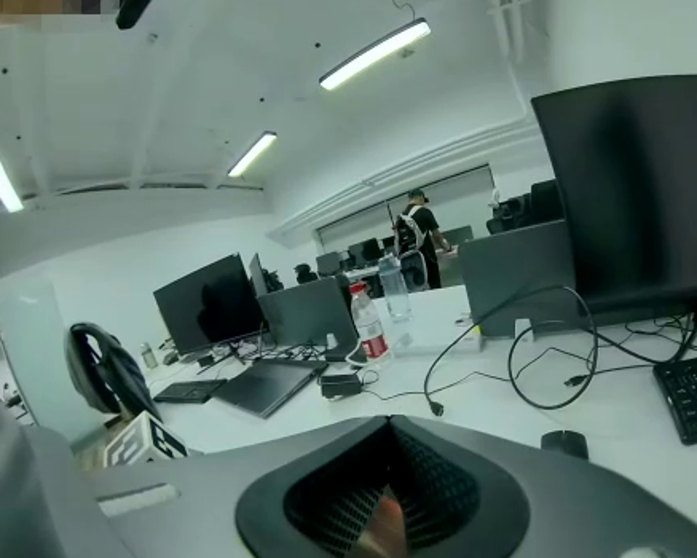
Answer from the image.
Operator: Tell me the distance from the viewpoint to the spot at pixel x=498, y=131.
Robot: Around 7.4 feet
Operator: Does the spot at pixel x=278, y=421 appear closer to the camera than the spot at pixel x=185, y=150 in this picture?
Robot: Yes
Operator: Range to the spot at pixel x=420, y=136?
Robot: Around 10.0 feet
